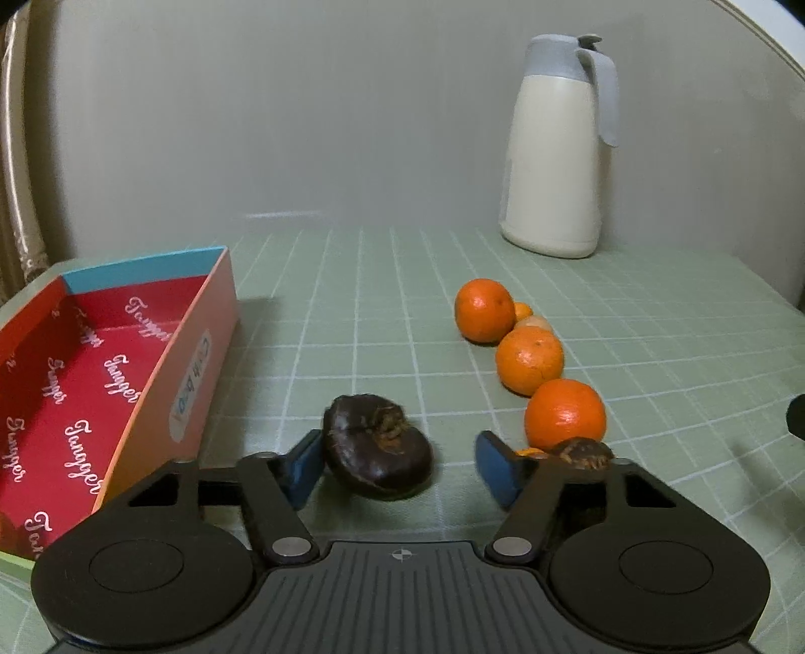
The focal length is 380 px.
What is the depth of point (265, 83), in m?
0.397
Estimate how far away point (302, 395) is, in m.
0.213
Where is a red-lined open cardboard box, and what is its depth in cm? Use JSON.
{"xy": [116, 362], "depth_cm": 22.1}
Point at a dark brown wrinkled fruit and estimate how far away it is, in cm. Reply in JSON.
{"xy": [378, 448], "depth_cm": 14.9}
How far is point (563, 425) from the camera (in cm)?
15.5
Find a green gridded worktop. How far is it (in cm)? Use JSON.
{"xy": [654, 322], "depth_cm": 29.8}
